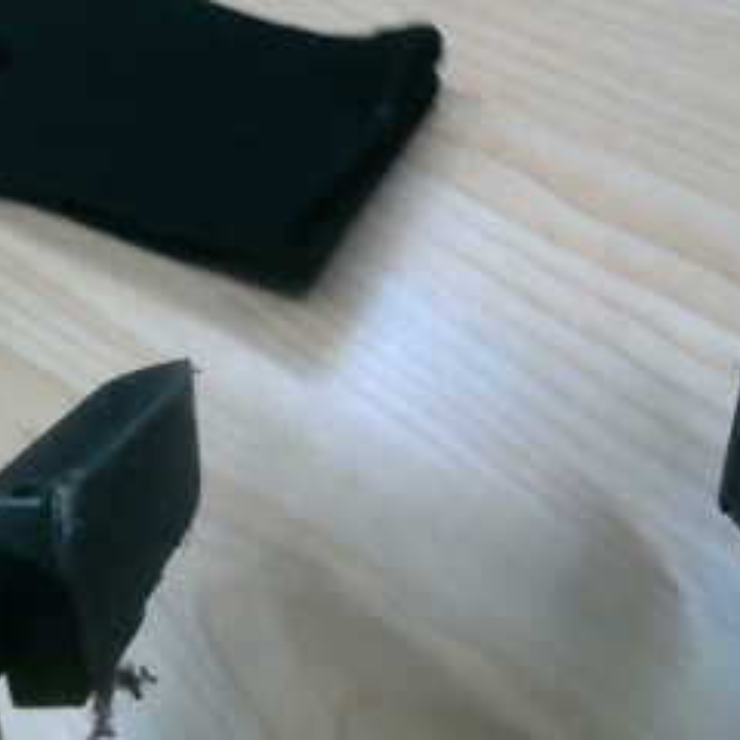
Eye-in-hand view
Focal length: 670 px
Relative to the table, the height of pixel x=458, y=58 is 0.0 cm.
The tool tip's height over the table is 1.6 cm.
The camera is 11.7 cm above the table.
